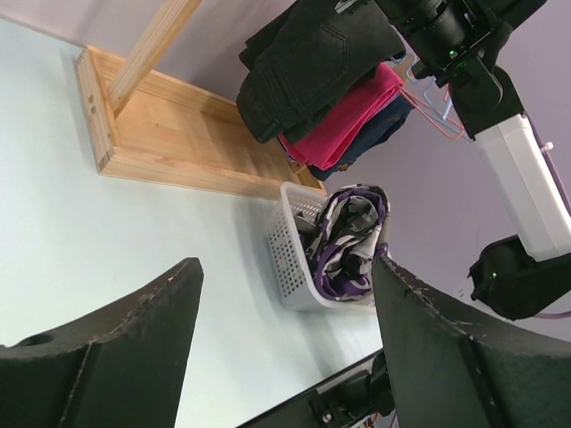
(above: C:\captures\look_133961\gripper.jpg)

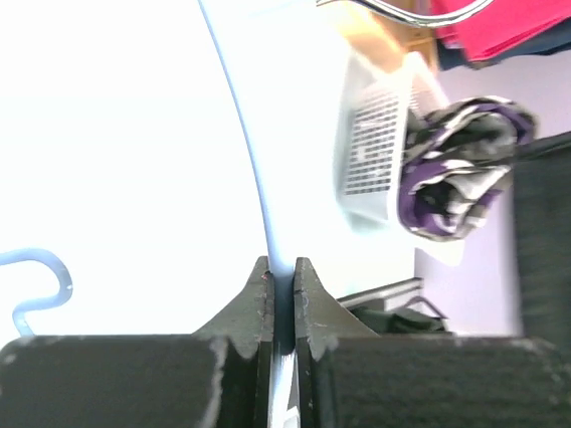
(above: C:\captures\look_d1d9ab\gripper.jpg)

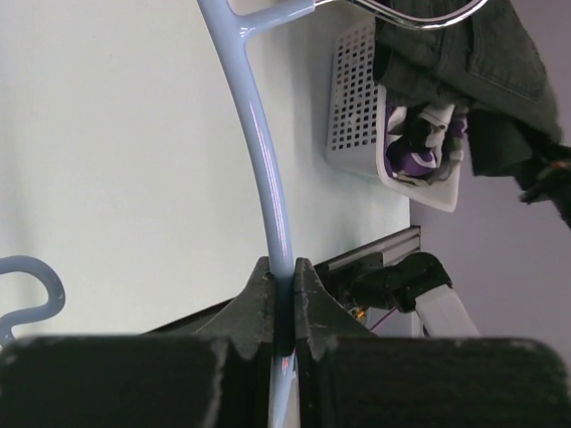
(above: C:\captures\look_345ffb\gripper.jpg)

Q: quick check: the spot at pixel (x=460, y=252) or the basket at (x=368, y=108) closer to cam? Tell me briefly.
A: The basket at (x=368, y=108) is closer to the camera.
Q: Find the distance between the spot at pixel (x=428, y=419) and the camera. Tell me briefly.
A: I'd say 3.0 centimetres.
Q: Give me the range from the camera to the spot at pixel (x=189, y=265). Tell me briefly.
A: Its depth is about 38.2 centimetres.
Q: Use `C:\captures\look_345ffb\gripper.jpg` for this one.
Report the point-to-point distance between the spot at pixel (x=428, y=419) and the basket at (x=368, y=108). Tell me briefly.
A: approx 49.7 centimetres
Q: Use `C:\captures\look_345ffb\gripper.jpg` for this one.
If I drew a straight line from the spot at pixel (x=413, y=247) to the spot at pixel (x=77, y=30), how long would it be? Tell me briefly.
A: It comes to 72.4 centimetres.
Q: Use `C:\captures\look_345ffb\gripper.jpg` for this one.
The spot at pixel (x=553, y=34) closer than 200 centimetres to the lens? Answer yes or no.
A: yes
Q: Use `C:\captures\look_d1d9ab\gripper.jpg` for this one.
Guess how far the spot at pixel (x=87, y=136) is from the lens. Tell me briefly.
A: About 30.4 centimetres from the camera.
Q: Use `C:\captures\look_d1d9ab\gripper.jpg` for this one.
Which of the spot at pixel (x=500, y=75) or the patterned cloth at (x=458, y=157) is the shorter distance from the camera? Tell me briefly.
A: It's the patterned cloth at (x=458, y=157).
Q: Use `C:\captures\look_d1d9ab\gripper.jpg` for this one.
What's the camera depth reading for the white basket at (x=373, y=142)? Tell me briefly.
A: 56.5 centimetres from the camera.
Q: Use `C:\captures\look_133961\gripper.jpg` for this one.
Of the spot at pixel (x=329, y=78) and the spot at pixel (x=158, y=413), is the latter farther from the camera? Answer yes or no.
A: no
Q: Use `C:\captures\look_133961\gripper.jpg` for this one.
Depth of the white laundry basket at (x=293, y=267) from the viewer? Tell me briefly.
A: 71.5 centimetres from the camera.
